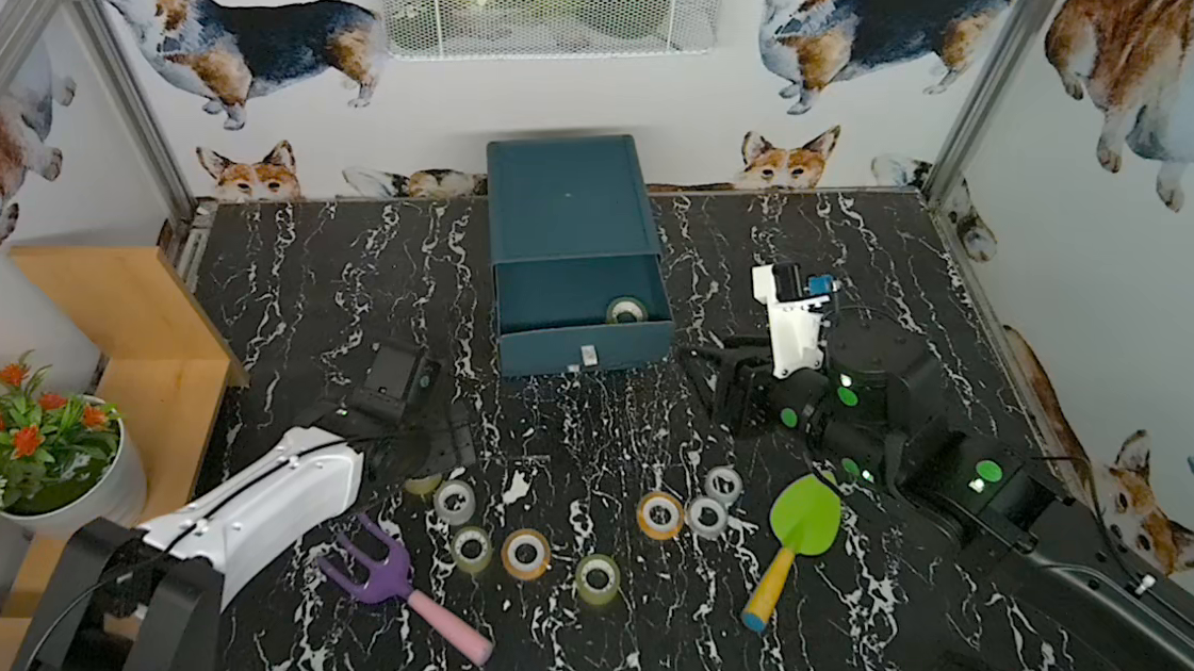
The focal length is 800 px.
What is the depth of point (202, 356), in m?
0.95
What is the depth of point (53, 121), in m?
0.93
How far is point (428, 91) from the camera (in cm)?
113.2
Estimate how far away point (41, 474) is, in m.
0.76
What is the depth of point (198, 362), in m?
0.96
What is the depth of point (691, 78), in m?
1.12
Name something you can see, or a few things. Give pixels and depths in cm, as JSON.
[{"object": "purple toy garden fork", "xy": [389, 572], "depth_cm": 87.4}]
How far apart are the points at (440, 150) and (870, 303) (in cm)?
66.4
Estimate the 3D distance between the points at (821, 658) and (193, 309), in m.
0.76
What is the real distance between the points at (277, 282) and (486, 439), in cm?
39.6
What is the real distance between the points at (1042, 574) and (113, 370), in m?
0.96
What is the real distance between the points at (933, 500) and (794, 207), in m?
0.77
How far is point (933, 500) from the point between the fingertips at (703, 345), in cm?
25.0
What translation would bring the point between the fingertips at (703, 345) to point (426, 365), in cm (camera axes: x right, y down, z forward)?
-25.5, 1.9, 0.1
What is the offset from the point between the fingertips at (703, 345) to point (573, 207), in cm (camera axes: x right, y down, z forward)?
-11.0, -14.2, 19.1
